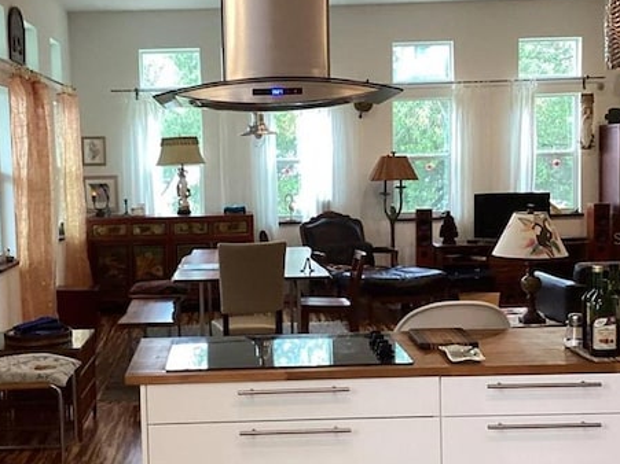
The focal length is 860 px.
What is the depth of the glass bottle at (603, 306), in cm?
251.8
